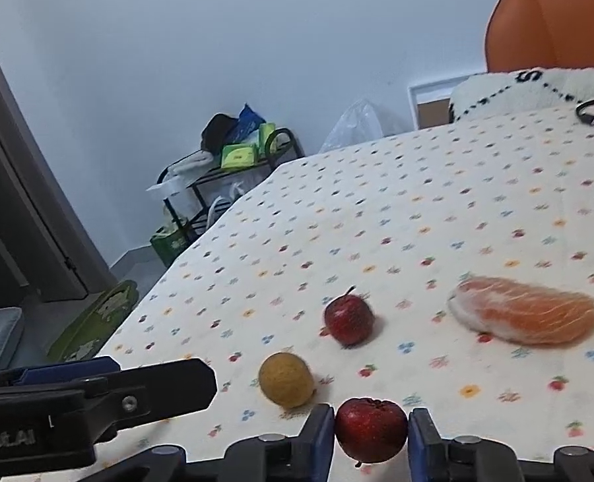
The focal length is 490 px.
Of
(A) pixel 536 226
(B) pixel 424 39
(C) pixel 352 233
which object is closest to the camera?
(A) pixel 536 226

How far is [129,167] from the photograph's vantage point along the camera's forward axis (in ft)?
7.933

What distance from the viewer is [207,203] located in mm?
2063

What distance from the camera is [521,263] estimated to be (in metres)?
0.240

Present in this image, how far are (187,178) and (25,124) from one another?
3.717 ft

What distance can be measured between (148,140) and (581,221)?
2262 mm

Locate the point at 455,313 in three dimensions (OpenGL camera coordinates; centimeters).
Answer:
(7.3, -3.3, -21.8)

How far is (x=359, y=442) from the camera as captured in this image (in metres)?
0.118

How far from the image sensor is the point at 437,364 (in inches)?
8.09

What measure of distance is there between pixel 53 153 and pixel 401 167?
8.200ft

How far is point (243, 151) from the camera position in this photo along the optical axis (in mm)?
1853

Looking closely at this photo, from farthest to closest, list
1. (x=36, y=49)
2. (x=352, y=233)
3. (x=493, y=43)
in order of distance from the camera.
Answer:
(x=36, y=49) > (x=493, y=43) > (x=352, y=233)

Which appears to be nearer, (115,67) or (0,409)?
(0,409)

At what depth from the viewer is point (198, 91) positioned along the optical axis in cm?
201.8

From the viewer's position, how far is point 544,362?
178 millimetres

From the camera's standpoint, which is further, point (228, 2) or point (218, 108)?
point (218, 108)

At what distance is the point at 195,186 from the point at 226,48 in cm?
58.2

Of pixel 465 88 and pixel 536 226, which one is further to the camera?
pixel 465 88

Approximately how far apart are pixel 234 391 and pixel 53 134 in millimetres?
2616

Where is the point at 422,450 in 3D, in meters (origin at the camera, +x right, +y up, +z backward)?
(0.025, -0.044, -0.094)

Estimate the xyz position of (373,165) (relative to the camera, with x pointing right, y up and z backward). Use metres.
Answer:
(0.071, 0.072, -0.458)

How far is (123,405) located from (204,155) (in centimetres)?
191.5

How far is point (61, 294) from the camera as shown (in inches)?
113.05
